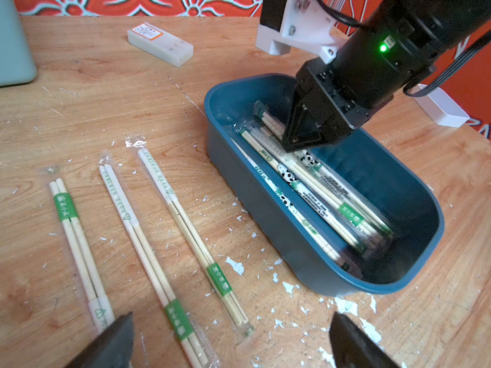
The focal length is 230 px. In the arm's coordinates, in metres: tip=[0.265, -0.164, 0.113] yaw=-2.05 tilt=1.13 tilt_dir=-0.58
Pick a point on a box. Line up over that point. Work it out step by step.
Box: pixel (252, 196)
Spot straight below the gripper: (203, 349)
Gap right in the picture ≈ 0.038 m
Gap up in the picture ≈ 0.116 m
Picture right, in the arm's axes = (cos(yaw), sin(yaw)) = (cos(-2.05), sin(-2.05)) = (-0.461, -0.887)
Picture up, in the arm's axes = (-sin(yaw), cos(yaw)) = (0.887, -0.461)
Move = gap right × picture right + gap up × picture up = 0.038 × (-0.461, -0.887) + 0.116 × (0.887, -0.461) = (0.085, -0.087) m
Target = tip + move = (0.265, -0.164) + (0.085, -0.087) = (0.350, -0.251) m
Distance to move = √(0.085² + (-0.087)²) = 0.122 m
Lined up to begin with (within 0.02 m)? 0.122 ≥ 0.02, so no
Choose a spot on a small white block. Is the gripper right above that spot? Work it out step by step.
Small white block: pixel (159, 44)
Spot straight below the gripper: (203, 349)
Gap right in the picture ≈ -0.098 m
Gap up in the picture ≈ 0.383 m
Picture right, in the arm's axes = (cos(yaw), sin(yaw)) = (cos(-2.05), sin(-2.05)) = (-0.461, -0.887)
Picture up, in the arm's axes = (-sin(yaw), cos(yaw)) = (0.887, -0.461)
Move = gap right × picture right + gap up × picture up = -0.098 × (-0.461, -0.887) + 0.383 × (0.887, -0.461) = (0.385, -0.090) m
Target = tip + move = (0.265, -0.164) + (0.385, -0.090) = (0.650, -0.254) m
Distance to move = √(0.385² + (-0.090)²) = 0.395 m
Lined up (within 0.02 m)? 0.395 ≥ 0.02, so no
